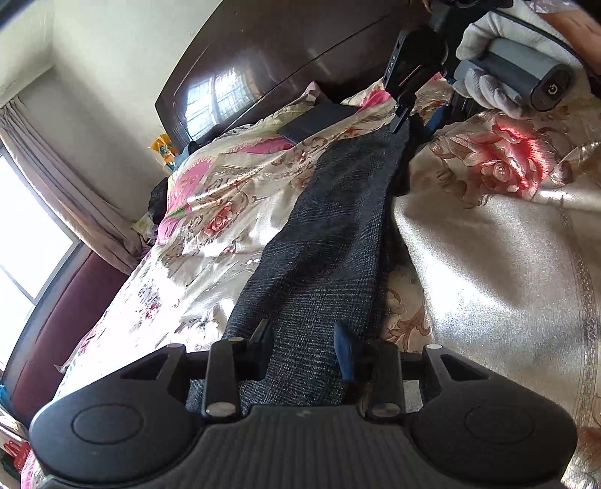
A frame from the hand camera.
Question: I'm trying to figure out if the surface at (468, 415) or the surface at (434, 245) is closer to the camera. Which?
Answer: The surface at (468, 415) is in front.

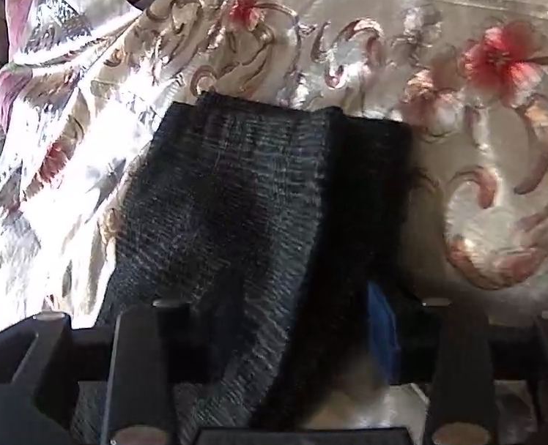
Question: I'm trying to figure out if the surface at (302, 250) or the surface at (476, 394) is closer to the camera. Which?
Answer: The surface at (476, 394) is in front.

